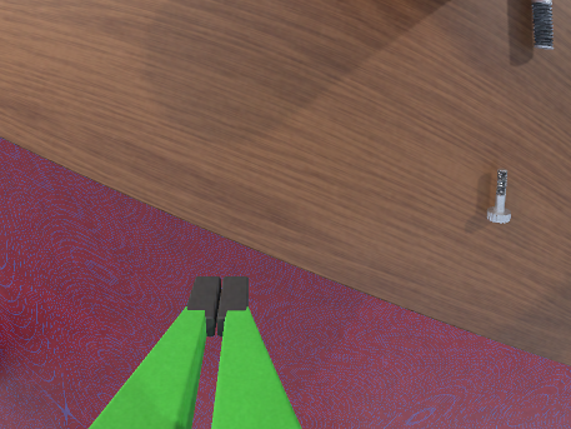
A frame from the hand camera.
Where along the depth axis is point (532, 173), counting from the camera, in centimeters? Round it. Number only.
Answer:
18
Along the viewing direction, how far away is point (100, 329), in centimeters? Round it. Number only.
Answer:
139
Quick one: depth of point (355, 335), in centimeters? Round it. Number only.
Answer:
127
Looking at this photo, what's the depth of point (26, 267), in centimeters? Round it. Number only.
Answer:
132
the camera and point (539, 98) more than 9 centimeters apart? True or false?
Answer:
True.
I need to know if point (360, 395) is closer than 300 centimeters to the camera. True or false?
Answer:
True.
